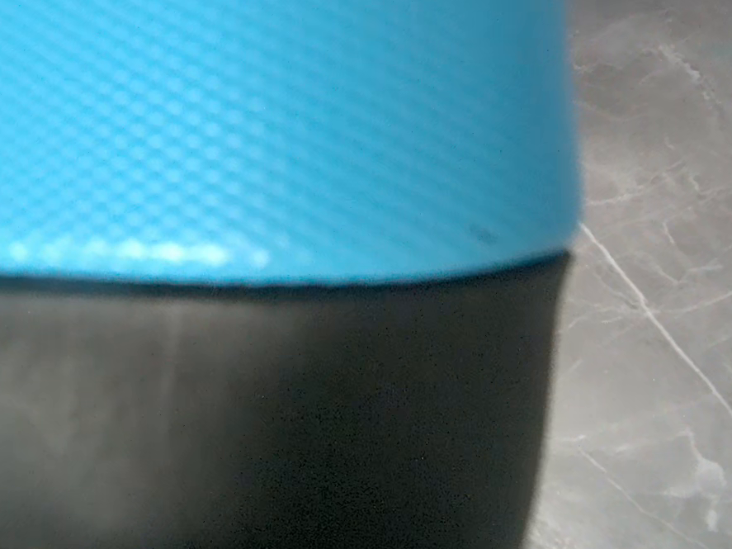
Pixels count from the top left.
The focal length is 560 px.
What's the depth of the spot at pixel <594, 256> in this frame?
1) 35.2 centimetres
2) 24.6 centimetres

2)

If I'm looking through this camera, how far away is the spot at pixel <654, 211>?
1) 44.3 centimetres
2) 24.0 centimetres
3) 81.5 centimetres

2)

How much distance separates the camera from the spot at pixel <713, 291>?
1) 24.4 centimetres
2) 8.3 centimetres
3) 14.3 centimetres

1)

From where this photo was taken, how far away is the spot at pixel <729, 256>?
1) 24.1 centimetres
2) 39.8 centimetres

1)

How far away from the viewer does the spot at pixel <691, 35> sit?
1) 22.6 centimetres
2) 35.3 centimetres

1)

